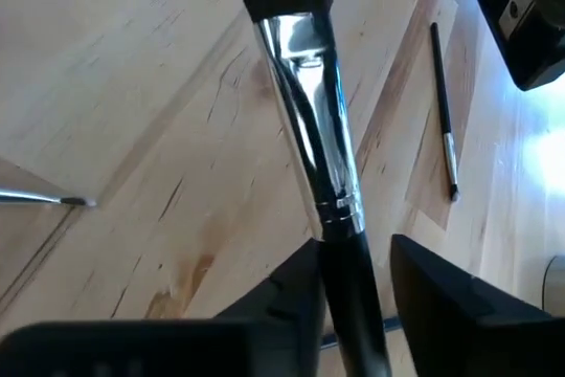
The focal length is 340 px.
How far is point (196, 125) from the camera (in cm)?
14.7
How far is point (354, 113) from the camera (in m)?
0.208
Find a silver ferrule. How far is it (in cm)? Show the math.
Position in the image: (296, 37)
Edge pixels: (286, 133), (346, 118)
Size in pixels = √((346 - 286)² + (133 - 118)²) = 62 px
True size ≈ 1.2 cm
Distance = focal length · true size / size in pixels = 340 · 1.2 / 62 = 6.6 cm
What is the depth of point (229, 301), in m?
0.138
